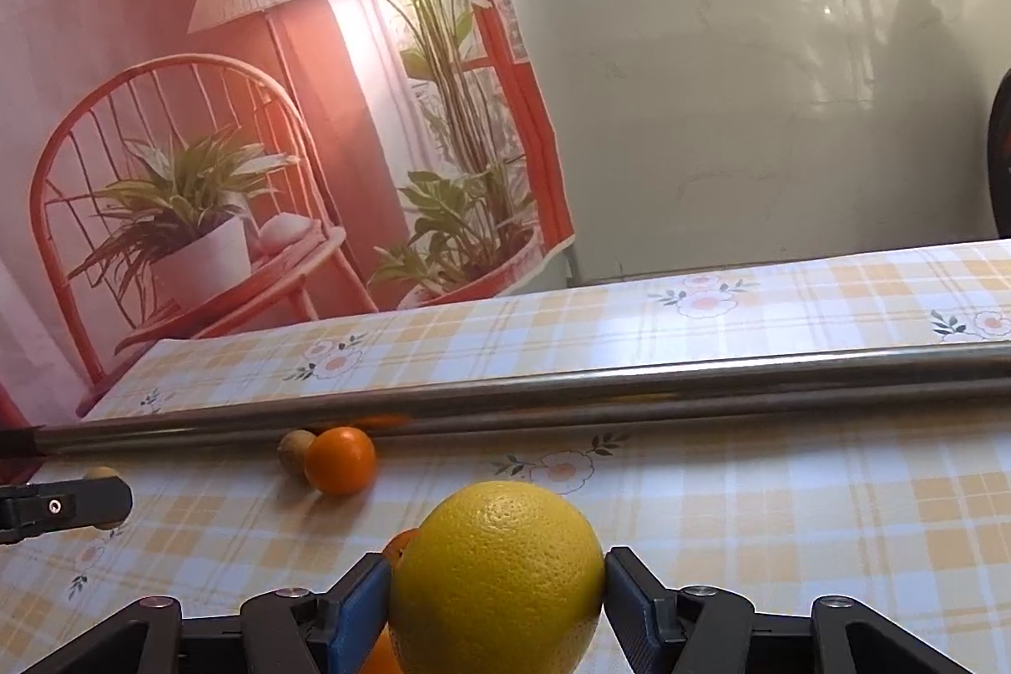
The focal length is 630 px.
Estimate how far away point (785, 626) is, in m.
0.087
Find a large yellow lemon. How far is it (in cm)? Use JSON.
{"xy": [500, 581], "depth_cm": 11.4}
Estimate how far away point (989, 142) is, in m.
0.879
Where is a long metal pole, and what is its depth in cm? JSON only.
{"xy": [482, 403], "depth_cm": 32.5}
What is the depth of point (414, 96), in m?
0.896
